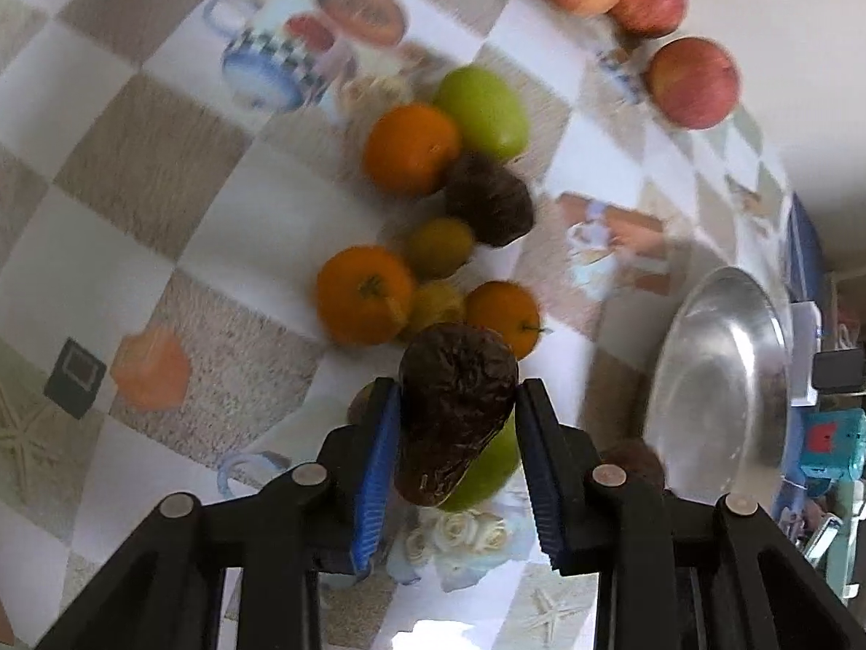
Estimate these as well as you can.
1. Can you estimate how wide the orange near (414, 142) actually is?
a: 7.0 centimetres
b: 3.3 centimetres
b: 3.3 centimetres
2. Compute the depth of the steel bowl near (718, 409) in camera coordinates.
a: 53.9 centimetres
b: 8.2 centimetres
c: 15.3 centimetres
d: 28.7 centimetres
d: 28.7 centimetres
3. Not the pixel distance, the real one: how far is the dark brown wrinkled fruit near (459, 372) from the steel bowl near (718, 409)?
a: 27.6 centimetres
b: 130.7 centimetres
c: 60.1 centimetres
a: 27.6 centimetres
